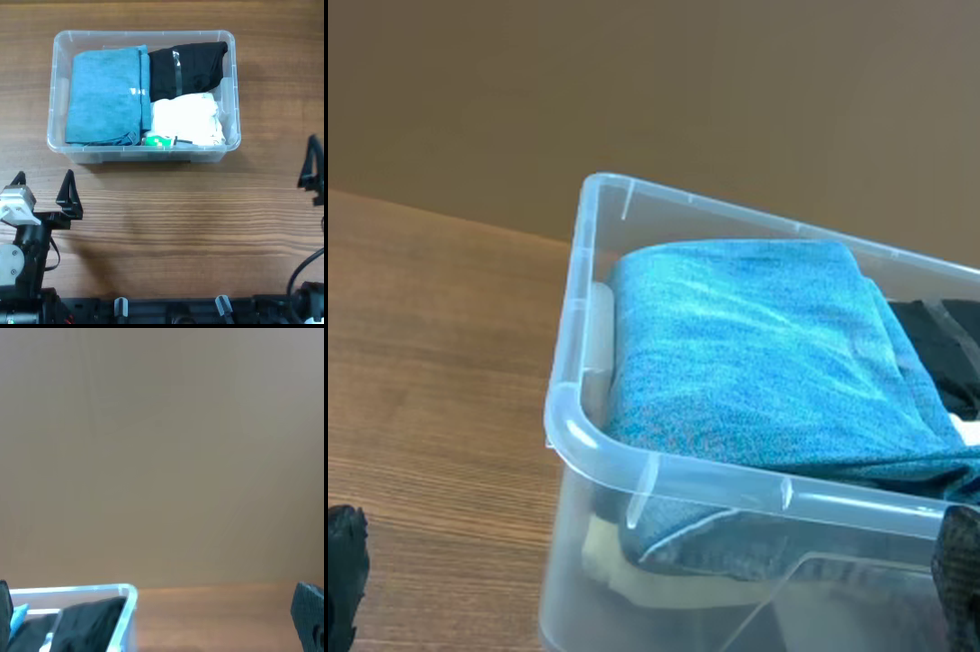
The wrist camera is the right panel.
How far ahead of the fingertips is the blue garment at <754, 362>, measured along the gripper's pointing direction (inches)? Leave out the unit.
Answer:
6.4
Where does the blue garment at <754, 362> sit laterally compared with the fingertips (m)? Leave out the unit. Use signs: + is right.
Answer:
+0.045
